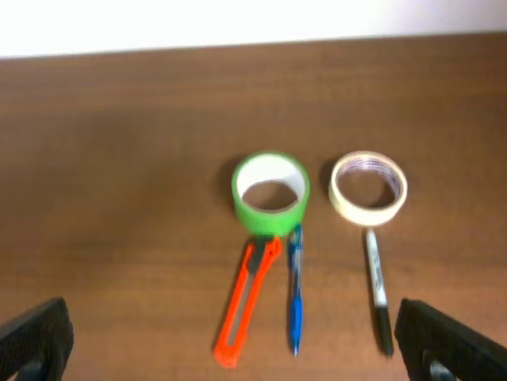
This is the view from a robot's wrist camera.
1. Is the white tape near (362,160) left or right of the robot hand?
Right.
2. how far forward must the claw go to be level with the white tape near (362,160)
35.2 cm.
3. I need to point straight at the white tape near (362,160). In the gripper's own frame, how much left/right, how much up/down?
16.2 cm to the right, 8.0 cm down.
